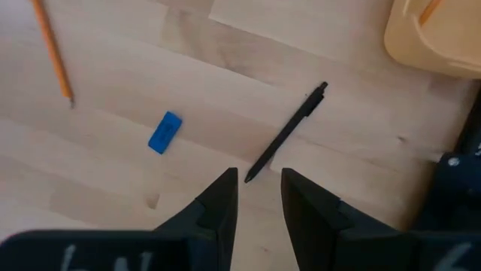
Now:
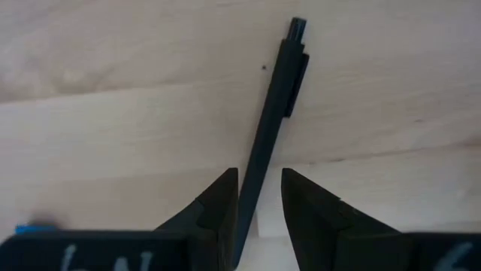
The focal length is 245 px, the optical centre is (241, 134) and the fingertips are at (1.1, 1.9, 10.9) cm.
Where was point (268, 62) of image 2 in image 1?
[308, 93]
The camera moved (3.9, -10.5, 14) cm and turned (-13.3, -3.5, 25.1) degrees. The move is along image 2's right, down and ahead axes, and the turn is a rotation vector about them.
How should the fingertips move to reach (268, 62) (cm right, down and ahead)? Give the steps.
Same point in image 1: (308, 93)
Lens distortion: small
Corrected for the turn = (308, 93) rotated by (13.3, 3.5, -25.1) degrees = (291, 0)
Disparity in y = 0 - 62 = -62 px
Pixels from centre = 0 - 134 = -134 px
Depth = (focal length × move down - pixels from centre × move ahead) / disparity = (245 × (-10.5) - (-134) × 14) / (-62) = (-2572.5 - (-1876)) / (-62) = -696.5 / (-62) = 11.2 cm
Right of the camera = (x - centre x) × depth / focal length = (268 - 241) × 11.2 / 245 = 1.2 cm
Down from the camera = (y - centre y) × depth / focal length = (62 - 134) × 11.2 / 245 = -3.3 cm
Offset = (right, down, depth) - fingertips = (1.2, -3.3, 11.2) - (1.1, 1.9, 10.9) = (0.1, -5.2, 0.3) cm
Between the fingers? no
